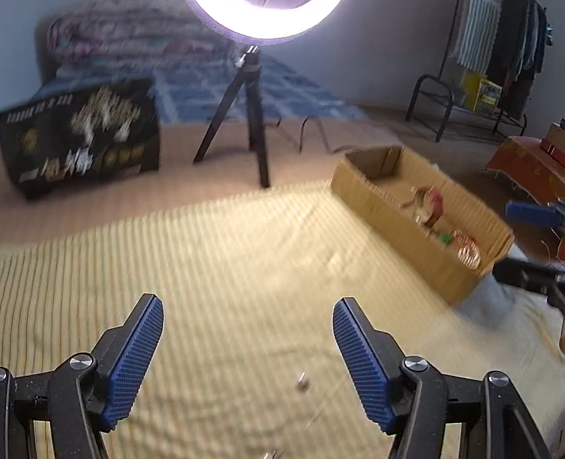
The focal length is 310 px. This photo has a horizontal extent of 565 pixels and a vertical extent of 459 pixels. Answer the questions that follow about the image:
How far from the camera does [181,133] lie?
555mm

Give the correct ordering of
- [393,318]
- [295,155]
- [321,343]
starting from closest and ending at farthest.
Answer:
[321,343]
[393,318]
[295,155]

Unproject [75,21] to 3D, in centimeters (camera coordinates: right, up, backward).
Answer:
(-68.0, 71.6, -69.8)

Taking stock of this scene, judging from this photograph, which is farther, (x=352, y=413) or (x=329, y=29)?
(x=329, y=29)

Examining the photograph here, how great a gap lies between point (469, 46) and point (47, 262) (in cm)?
236.6

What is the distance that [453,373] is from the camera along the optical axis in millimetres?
268

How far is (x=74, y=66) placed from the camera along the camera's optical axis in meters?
0.807

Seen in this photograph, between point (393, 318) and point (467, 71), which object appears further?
point (467, 71)

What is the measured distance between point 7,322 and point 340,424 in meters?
0.324

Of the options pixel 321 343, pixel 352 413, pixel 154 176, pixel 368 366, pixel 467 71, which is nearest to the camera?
pixel 368 366

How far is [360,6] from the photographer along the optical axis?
1.553m

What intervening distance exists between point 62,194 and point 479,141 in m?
2.757

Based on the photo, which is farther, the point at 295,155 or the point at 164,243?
the point at 295,155

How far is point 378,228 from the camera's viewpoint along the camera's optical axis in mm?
405

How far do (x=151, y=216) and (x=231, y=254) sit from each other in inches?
4.47

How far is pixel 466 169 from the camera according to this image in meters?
1.584

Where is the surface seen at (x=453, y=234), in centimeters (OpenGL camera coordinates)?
(27.0, -0.8, -43.6)

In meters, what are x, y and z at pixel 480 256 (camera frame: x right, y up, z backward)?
(0.312, -0.043, -0.414)

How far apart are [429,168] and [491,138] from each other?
264.9 centimetres

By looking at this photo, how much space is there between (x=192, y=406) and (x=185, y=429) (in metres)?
0.020

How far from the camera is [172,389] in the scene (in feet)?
0.712

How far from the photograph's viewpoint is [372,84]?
199.3 centimetres

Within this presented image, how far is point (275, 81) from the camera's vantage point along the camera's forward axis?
101.7 centimetres
